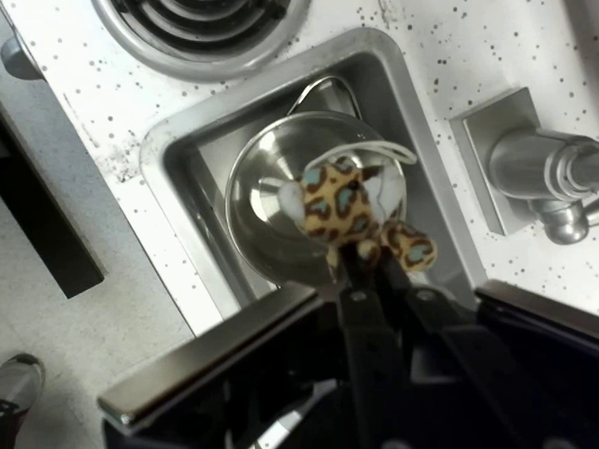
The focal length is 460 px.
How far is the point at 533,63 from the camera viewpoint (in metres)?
0.315

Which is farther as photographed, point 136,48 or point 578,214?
point 578,214

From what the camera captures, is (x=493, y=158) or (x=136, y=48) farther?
(x=493, y=158)

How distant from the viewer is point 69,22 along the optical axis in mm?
267

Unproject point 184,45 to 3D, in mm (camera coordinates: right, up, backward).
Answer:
(-66, 103, -263)

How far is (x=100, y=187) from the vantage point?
2.664 feet

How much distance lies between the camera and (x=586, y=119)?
1.082ft

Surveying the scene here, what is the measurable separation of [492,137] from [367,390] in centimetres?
26.9

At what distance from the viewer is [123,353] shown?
0.879 meters

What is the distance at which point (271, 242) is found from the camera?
295 mm

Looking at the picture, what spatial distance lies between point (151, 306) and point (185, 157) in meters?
0.651

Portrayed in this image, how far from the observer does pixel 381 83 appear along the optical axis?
283 millimetres

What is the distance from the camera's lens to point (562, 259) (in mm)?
361

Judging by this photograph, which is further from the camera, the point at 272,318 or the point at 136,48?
the point at 136,48

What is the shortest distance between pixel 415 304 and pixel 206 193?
200 mm

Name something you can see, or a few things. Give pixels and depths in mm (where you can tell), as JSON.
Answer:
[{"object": "small leopard-spotted plush toy", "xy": [337, 206]}, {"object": "pot", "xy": [261, 180], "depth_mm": 285}]

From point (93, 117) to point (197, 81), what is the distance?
0.219ft

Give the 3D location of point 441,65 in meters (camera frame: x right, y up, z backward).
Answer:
(0.093, 0.105, -0.303)
